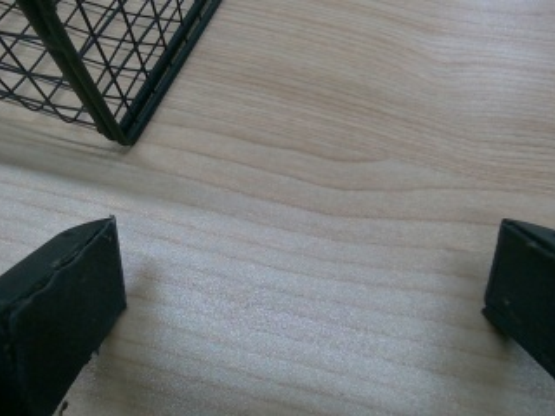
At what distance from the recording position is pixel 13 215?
0.105 m

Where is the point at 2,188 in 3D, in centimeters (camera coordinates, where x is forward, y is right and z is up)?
(10.9, -8.1, 0.6)

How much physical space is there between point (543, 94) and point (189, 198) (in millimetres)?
123

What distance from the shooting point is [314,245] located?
0.336 feet

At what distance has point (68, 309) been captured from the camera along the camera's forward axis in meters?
0.062

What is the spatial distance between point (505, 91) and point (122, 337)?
14.1 centimetres

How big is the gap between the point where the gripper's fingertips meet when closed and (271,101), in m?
0.045

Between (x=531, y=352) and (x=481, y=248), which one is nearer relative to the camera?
(x=531, y=352)

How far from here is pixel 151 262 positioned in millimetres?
99

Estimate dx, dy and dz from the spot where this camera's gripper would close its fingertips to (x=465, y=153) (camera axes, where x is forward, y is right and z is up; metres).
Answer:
(0.004, 0.051, 0.023)

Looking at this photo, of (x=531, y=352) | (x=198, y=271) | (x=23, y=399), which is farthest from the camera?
(x=198, y=271)

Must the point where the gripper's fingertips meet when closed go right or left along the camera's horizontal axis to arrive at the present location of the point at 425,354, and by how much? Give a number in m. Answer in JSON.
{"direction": "right", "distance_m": 0.028}

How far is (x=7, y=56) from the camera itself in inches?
5.23

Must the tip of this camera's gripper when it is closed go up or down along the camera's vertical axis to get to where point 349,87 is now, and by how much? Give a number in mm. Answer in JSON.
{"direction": "up", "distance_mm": 47}

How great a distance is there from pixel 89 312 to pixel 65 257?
0.039 feet

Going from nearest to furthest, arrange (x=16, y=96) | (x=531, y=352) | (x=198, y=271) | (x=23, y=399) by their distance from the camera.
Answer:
1. (x=23, y=399)
2. (x=531, y=352)
3. (x=198, y=271)
4. (x=16, y=96)

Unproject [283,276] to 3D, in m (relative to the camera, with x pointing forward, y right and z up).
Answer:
(0.098, 0.002, -0.018)

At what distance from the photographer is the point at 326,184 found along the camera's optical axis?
0.364 ft

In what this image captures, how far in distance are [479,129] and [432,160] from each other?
21mm

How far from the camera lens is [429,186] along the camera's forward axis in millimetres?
111

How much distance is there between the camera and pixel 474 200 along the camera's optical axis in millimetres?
109

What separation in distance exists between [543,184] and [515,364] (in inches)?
2.15

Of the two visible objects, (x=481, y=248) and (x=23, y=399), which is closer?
(x=23, y=399)

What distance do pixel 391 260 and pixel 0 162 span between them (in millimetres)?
119

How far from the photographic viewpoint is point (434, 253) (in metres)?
0.102

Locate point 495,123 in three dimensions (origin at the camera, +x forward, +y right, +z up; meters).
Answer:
(0.122, 0.070, 0.027)

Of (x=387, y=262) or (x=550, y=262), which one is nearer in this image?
(x=550, y=262)
